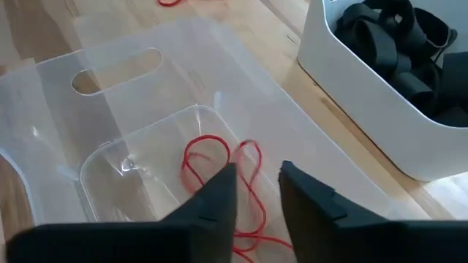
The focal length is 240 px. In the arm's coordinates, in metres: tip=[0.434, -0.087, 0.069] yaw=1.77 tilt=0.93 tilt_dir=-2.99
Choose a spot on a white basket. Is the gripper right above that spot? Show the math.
White basket: at (425, 145)
Spot straight below the gripper: (246, 212)
Error right in the picture ≈ 0.128 m
Error up in the picture ≈ 0.041 m
Picture right, in the arm's axes = (cos(yaw), sin(yaw)) = (cos(1.77), sin(1.77)) = (-0.198, 0.980)
Picture up, in the arm's axes = (-sin(yaw), cos(yaw)) = (-0.980, -0.198)
Move = error right * picture right + error up * picture up = 0.128 * (-0.198, 0.980) + 0.041 * (-0.980, -0.198) = (-0.066, 0.117) m
New position = tip + move = (0.434, -0.087) + (-0.066, 0.117) = (0.368, 0.030) m
Length of the move = sqrt((-0.066)^2 + 0.117^2) = 0.134 m
Lined up (within 0.02 m)? 0.134 >= 0.02, so no
